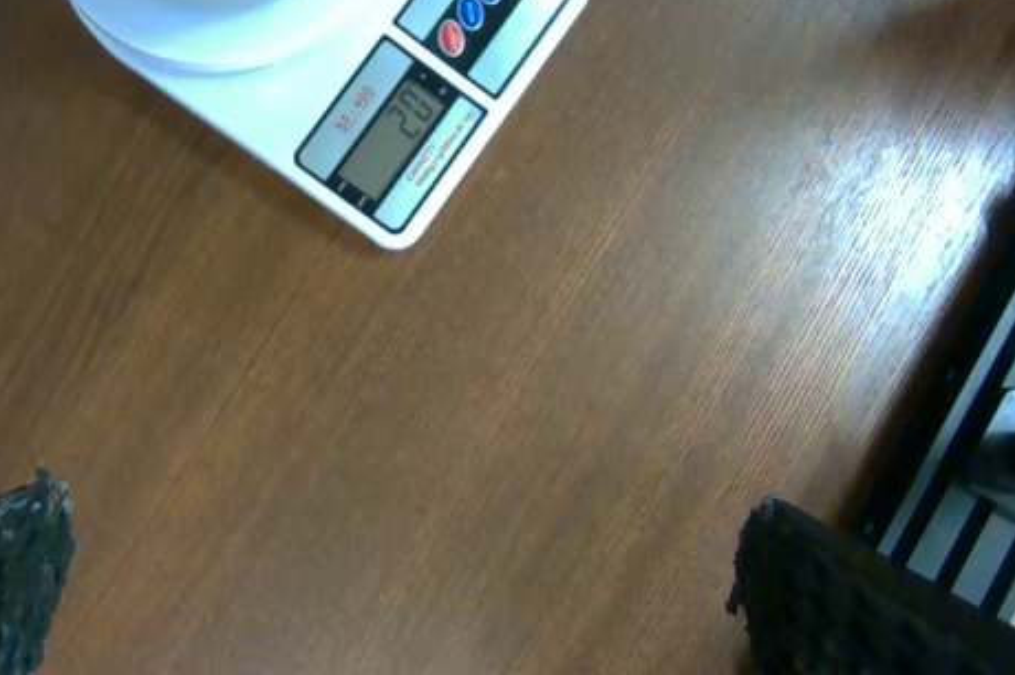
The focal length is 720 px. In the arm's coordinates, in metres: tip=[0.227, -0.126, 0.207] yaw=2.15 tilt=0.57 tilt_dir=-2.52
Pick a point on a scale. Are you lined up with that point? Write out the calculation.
Scale: at (358, 67)
Going straight down, the gripper lands at: (425, 416)
Offset right in the picture ≈ -0.030 m
Offset up in the picture ≈ 0.148 m
Picture right, in the arm's axes = (cos(yaw), sin(yaw)) = (cos(2.15), sin(2.15)) = (-0.547, 0.837)
Picture up, in the arm's axes = (-sin(yaw), cos(yaw)) = (-0.837, -0.547)
Move = offset right · picture right + offset up · picture up = -0.030 · (-0.547, 0.837) + 0.148 · (-0.837, -0.547) = (-0.107, -0.106) m
Target = tip + move = (0.227, -0.126) + (-0.107, -0.106) = (0.120, -0.232) m
Distance to move = √((-0.107)² + (-0.106)²) = 0.151 m
Lined up (within 0.02 m)? 0.151 ≥ 0.02, so no
